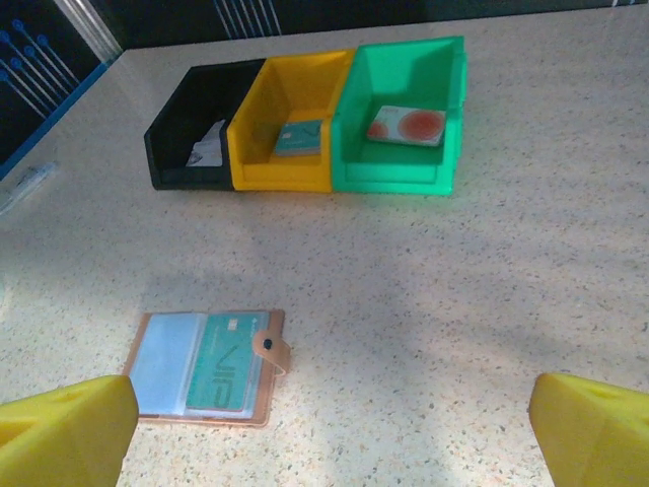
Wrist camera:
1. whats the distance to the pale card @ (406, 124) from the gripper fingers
about 42.0 centimetres
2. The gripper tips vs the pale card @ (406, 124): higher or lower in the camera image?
lower
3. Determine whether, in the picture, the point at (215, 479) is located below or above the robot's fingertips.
below
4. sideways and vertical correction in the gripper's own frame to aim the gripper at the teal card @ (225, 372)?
left: 9.1 centimetres, down: 18.3 centimetres
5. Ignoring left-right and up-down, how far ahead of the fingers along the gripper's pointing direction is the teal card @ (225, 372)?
about 19.7 centimetres
